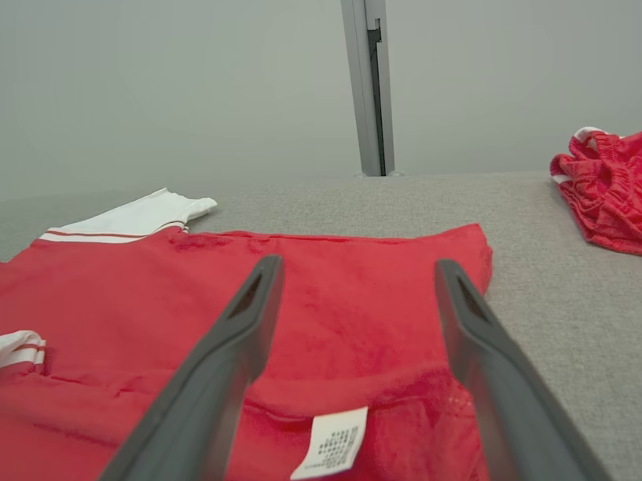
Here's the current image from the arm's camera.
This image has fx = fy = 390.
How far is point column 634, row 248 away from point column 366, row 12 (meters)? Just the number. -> 0.539
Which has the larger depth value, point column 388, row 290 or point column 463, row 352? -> point column 388, row 290
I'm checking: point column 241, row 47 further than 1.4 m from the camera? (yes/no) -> no
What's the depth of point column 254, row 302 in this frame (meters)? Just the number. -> 0.090
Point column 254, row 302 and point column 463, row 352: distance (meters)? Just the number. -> 0.048
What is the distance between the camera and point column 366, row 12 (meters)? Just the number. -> 0.606
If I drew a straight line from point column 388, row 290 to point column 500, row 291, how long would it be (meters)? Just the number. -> 0.073
